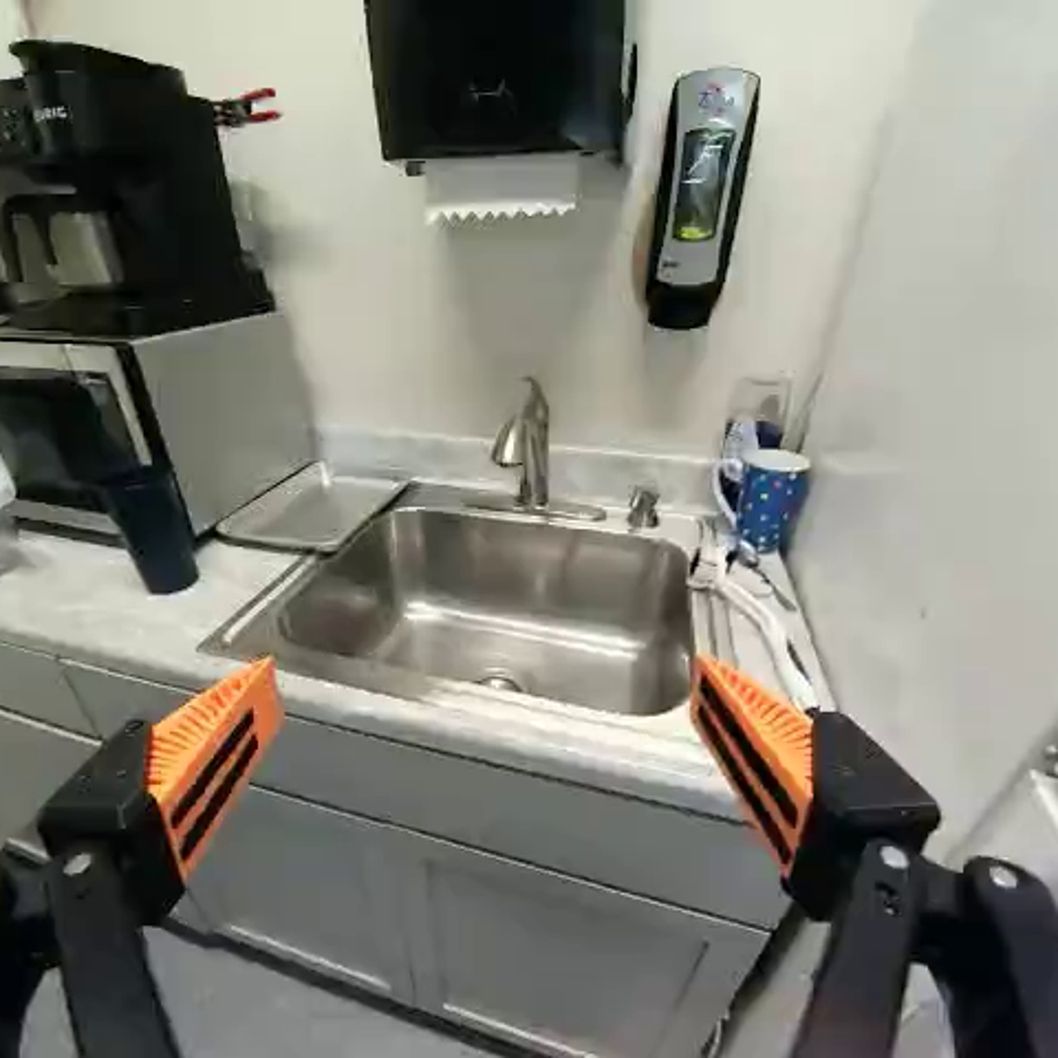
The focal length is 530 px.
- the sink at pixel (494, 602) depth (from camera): 0.958 m
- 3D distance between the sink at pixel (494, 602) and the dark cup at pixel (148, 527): 0.549 m
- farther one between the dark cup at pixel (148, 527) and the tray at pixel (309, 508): The tray
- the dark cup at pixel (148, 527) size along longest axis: 0.173 m
